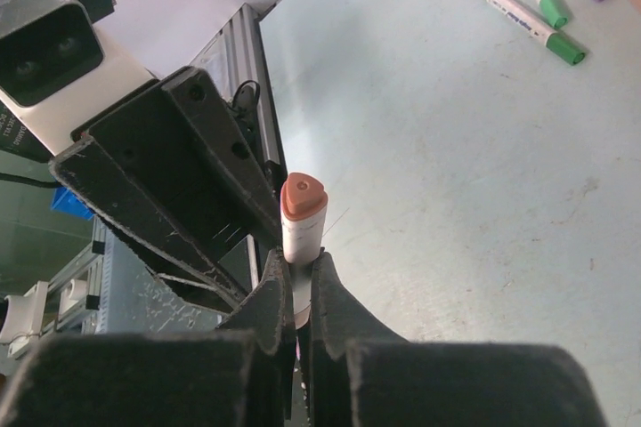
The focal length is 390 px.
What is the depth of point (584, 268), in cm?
26.0
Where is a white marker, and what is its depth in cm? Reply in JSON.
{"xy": [303, 191], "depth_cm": 10.3}
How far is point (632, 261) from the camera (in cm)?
24.4
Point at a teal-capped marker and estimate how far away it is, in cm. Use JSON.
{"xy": [555, 21], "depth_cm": 31.1}
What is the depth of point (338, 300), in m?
0.10
